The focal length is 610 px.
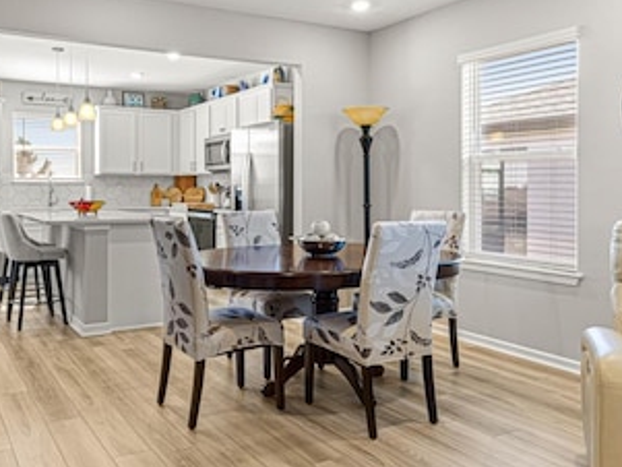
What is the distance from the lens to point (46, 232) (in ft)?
21.3

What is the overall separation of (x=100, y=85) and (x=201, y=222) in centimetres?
237

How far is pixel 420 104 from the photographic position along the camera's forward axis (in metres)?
4.92

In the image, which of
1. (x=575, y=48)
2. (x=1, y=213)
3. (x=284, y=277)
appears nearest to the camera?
(x=284, y=277)

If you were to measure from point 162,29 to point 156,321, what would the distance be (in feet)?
7.45

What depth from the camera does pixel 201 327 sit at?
2815 mm

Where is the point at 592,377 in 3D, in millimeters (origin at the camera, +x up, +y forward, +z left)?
(-481, 2296, -944)

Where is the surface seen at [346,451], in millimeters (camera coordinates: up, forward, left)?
(-910, 2715, -129)

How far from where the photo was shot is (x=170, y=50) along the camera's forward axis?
4.36 m

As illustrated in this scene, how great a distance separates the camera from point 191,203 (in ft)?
25.7

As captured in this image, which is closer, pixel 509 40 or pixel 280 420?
pixel 280 420

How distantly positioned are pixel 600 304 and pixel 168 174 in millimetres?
5755

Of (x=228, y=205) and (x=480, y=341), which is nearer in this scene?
(x=480, y=341)

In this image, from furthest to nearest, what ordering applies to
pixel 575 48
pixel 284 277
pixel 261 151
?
pixel 261 151 > pixel 575 48 > pixel 284 277

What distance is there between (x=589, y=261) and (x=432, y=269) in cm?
143

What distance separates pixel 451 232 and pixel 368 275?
1.41 metres

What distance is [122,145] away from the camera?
302 inches

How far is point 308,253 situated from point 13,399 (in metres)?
1.76

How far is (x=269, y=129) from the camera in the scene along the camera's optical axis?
5747 millimetres

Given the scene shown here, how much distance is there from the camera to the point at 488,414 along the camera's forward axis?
10.6ft

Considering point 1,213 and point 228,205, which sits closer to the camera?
point 1,213

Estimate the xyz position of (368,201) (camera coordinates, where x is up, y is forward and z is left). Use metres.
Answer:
(0.29, 5.25, -0.46)

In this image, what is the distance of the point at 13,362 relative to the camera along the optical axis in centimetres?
376
